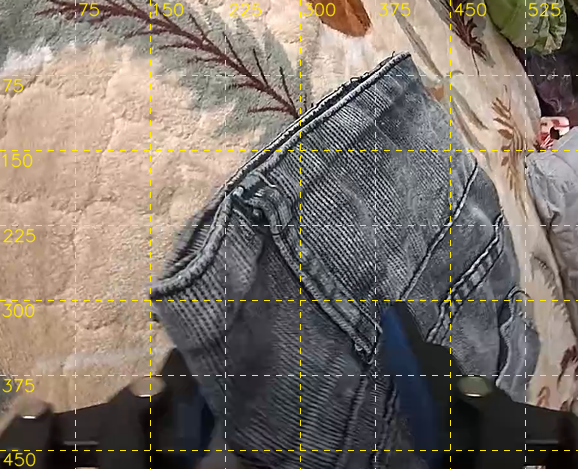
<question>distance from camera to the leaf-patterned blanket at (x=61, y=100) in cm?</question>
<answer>10.1</answer>
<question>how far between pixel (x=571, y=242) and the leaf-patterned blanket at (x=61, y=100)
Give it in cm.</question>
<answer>63.0</answer>
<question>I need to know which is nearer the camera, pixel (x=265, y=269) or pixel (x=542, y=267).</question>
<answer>pixel (x=265, y=269)</answer>
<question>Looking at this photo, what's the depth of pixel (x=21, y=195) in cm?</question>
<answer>9.4</answer>
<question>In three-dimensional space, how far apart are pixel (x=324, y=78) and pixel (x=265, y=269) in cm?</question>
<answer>12.0</answer>
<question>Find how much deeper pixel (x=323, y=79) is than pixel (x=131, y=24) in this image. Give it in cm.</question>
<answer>6.5</answer>
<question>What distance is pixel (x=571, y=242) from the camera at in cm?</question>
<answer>48.9</answer>
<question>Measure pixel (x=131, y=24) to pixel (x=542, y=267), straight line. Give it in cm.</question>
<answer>54.6</answer>
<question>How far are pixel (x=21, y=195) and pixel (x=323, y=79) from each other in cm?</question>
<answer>14.4</answer>
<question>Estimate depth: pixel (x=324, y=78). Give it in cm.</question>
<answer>18.4</answer>
